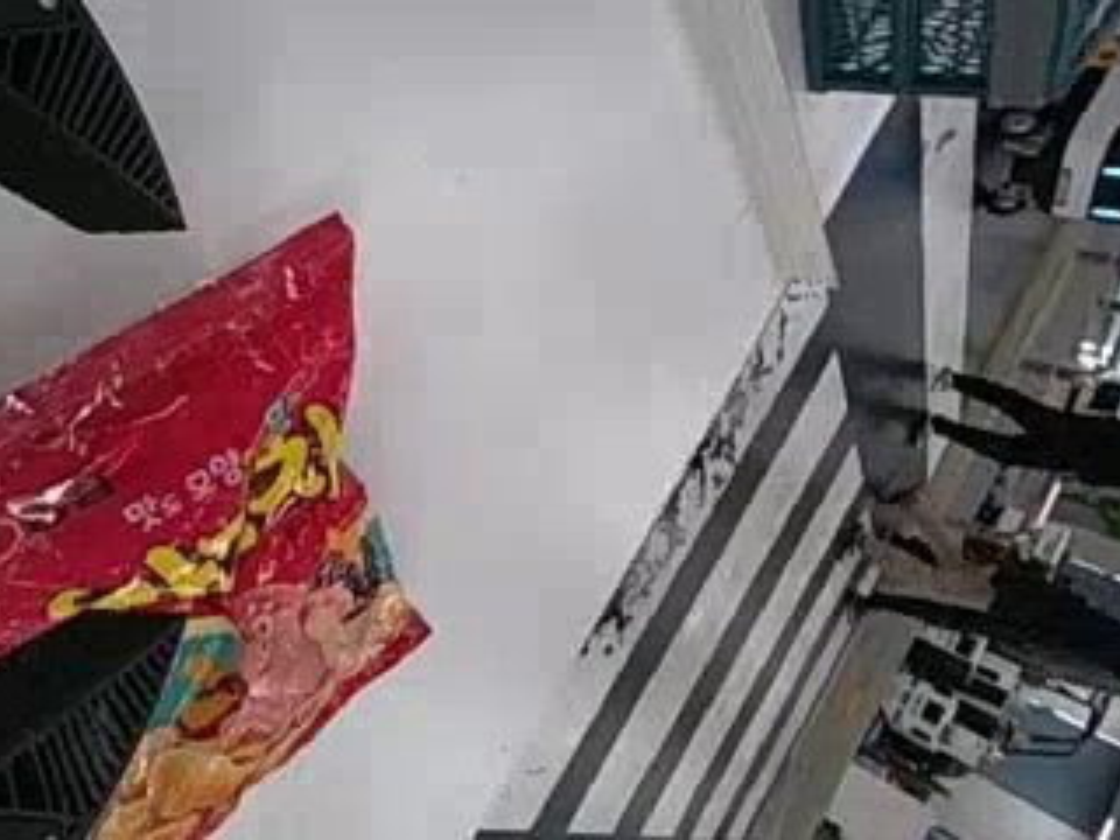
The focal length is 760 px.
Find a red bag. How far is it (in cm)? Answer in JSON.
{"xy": [110, 495], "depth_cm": 21.8}
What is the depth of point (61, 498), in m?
0.21
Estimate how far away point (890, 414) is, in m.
4.25
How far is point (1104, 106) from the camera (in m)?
3.47
